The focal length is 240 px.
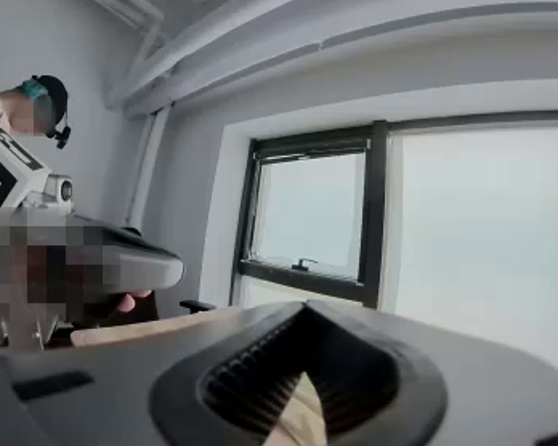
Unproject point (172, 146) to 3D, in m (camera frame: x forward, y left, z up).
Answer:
(1.902, 0.913, 0.617)

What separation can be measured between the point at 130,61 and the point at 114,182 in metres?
1.133

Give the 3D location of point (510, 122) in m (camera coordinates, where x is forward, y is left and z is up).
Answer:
(0.759, -1.072, 0.426)

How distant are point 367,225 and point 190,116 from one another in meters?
1.613

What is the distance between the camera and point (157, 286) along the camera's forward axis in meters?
0.177

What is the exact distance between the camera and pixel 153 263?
0.172 meters

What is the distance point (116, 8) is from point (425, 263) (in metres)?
2.806

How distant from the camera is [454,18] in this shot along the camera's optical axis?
58.2 centimetres

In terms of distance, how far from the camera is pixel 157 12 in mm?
1448

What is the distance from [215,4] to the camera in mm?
1630

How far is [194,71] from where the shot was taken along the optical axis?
122.9 cm

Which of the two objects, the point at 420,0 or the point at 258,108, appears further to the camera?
the point at 258,108

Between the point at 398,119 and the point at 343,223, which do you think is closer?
the point at 398,119

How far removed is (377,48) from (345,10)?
29.5 centimetres

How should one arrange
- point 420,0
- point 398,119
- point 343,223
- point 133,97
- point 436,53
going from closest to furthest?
point 420,0
point 436,53
point 398,119
point 343,223
point 133,97

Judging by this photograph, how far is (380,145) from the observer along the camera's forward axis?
1.121 m

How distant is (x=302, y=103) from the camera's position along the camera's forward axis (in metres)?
1.133

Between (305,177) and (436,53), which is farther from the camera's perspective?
(305,177)

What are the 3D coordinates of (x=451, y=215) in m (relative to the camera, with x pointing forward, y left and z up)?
(0.985, -0.814, 0.010)

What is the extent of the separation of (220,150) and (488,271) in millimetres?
1614

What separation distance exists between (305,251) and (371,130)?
79.6 cm

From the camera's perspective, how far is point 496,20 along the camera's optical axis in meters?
0.508

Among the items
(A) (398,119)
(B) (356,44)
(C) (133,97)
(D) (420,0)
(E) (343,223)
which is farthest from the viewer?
(C) (133,97)
